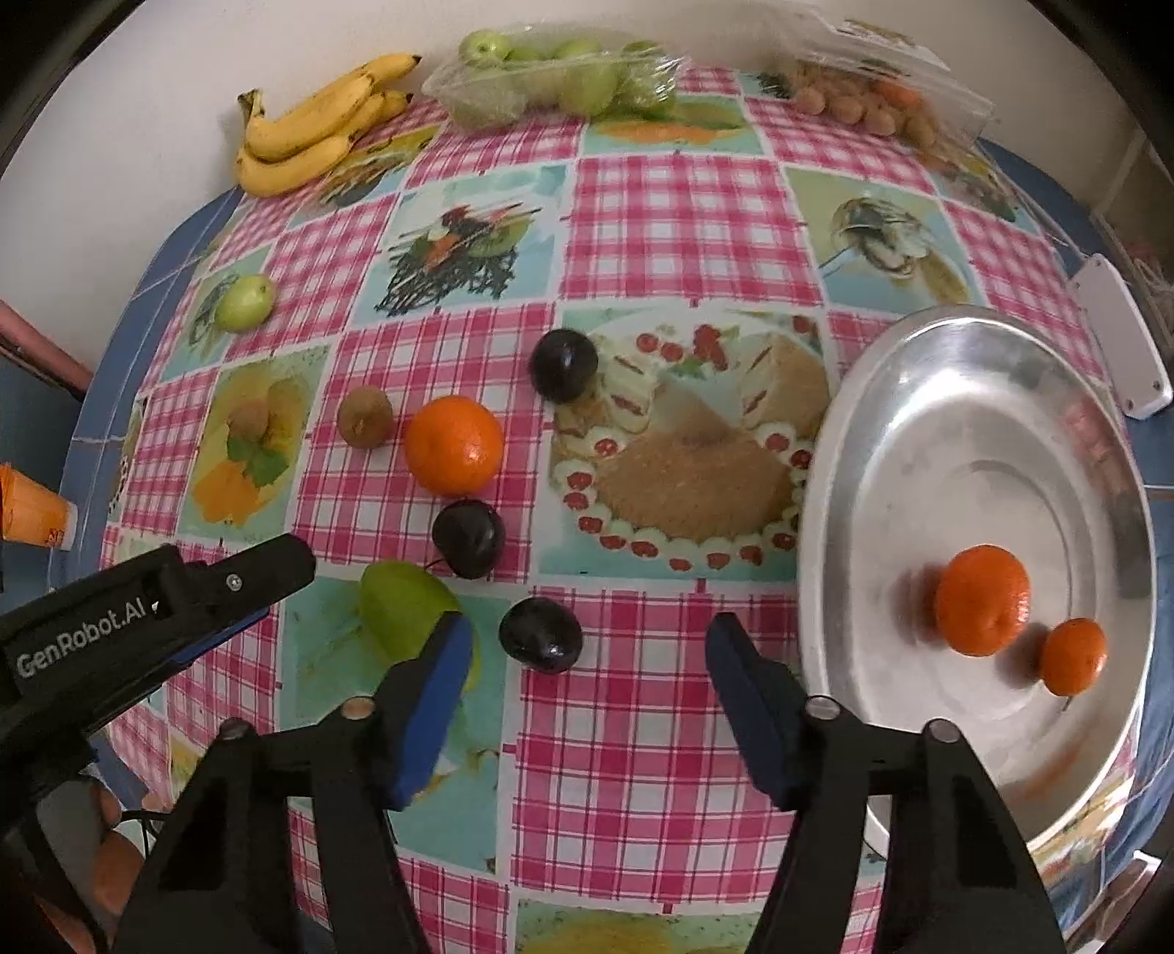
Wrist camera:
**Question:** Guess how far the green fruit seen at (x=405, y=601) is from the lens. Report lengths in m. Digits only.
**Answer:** 0.144

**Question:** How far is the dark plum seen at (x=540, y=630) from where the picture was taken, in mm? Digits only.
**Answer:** 134

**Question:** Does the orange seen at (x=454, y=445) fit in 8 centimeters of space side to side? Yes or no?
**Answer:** yes

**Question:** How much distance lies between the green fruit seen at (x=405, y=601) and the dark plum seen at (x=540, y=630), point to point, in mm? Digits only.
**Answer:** 49

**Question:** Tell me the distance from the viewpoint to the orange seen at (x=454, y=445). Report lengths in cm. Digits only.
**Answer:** 14.6

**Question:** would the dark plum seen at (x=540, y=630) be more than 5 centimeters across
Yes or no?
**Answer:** no

